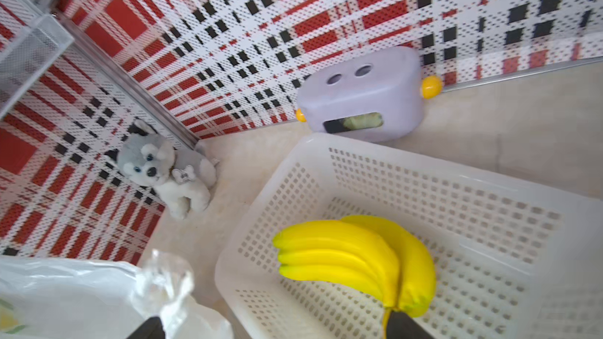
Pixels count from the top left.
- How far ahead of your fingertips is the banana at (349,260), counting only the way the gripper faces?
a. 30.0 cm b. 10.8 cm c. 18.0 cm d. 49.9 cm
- c. 18.0 cm
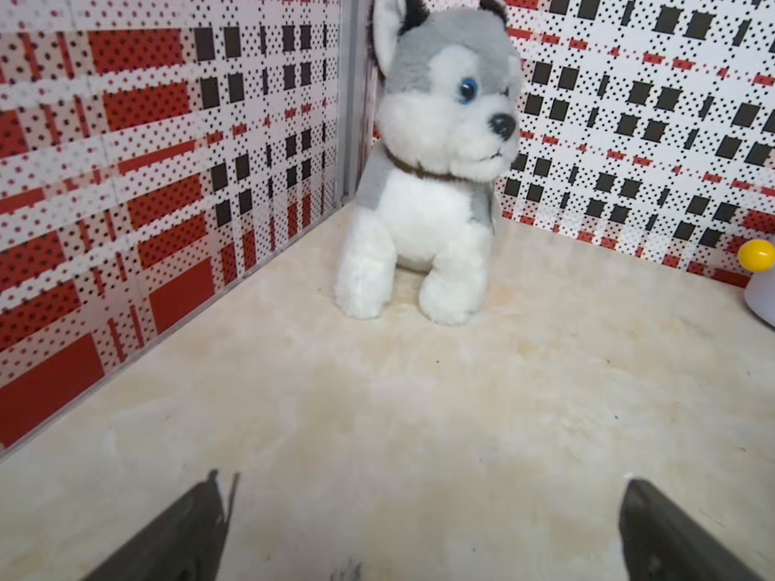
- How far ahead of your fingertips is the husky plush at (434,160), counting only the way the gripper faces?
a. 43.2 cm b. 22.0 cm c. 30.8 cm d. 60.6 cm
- b. 22.0 cm
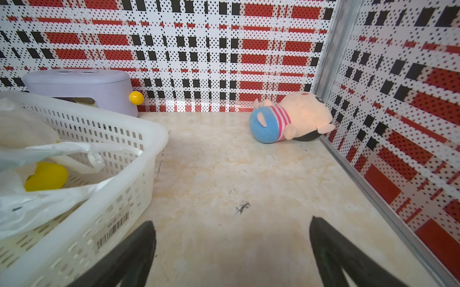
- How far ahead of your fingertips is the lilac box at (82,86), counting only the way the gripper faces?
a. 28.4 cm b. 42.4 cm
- a. 28.4 cm
